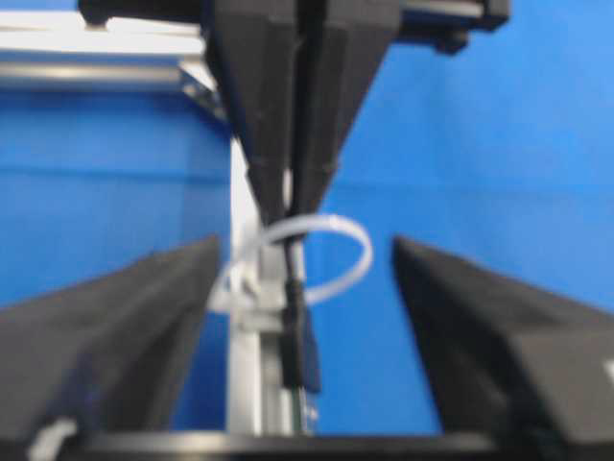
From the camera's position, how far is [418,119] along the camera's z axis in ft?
1.134

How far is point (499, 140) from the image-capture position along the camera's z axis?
0.341 m

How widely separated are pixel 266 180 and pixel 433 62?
232 millimetres

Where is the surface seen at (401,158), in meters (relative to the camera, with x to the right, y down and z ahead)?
(0.056, -0.036, 0.325)

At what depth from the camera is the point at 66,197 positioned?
28.8 cm

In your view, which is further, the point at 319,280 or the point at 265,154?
the point at 319,280

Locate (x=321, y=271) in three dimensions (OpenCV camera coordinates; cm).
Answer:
(1.2, 2.0, 27.4)

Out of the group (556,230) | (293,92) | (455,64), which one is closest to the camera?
(293,92)

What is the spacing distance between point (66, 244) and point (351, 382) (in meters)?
0.138

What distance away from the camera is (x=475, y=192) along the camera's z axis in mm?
314

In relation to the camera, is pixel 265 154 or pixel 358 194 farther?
pixel 358 194

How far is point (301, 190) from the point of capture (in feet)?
0.630

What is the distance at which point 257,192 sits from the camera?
19.1cm

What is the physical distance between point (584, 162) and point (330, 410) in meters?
0.208

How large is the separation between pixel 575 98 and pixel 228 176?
221 millimetres

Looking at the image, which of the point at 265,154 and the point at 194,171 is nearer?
the point at 265,154

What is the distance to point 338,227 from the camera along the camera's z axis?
0.650ft

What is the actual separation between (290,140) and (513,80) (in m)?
0.240

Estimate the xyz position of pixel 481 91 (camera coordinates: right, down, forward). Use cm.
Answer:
(11.1, -8.1, 36.7)

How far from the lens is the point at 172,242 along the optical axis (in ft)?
0.908

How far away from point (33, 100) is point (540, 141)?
281 mm

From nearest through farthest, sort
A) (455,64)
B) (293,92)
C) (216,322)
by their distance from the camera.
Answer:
1. (293,92)
2. (216,322)
3. (455,64)

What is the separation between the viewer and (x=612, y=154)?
0.343 metres
